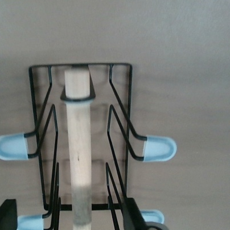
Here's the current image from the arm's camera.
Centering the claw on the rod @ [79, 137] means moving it 1 centimeter to the right and 6 centimeters up.
